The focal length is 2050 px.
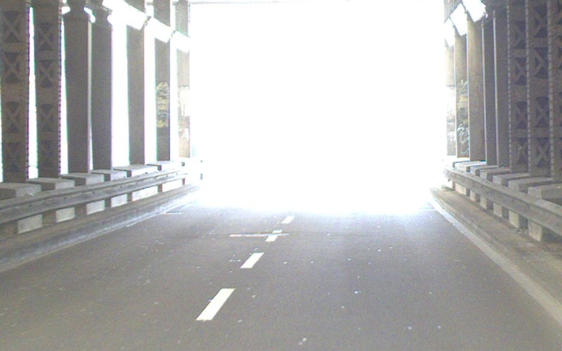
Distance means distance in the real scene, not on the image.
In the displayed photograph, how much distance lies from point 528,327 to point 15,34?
53.1 ft

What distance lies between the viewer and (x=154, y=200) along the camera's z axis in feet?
135

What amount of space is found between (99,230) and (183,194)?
594 inches

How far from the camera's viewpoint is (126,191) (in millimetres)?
36764

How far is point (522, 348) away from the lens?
14033 millimetres

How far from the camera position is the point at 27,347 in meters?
14.5

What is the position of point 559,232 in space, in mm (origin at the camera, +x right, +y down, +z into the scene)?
(3271, 675, 23979)

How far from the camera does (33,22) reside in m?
30.4

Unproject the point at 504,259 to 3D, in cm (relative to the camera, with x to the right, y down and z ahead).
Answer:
(260, 97, 2374)

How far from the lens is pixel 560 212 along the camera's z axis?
23762 mm

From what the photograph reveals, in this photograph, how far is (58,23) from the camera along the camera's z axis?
33.8 m

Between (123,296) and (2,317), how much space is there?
1807 millimetres

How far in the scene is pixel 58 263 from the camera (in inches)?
956

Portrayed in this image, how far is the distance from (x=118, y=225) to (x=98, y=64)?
17.0 ft

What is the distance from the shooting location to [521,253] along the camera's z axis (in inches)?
951

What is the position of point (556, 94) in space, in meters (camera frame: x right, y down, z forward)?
(4.04, -1.18, 29.93)

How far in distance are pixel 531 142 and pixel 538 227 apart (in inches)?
246
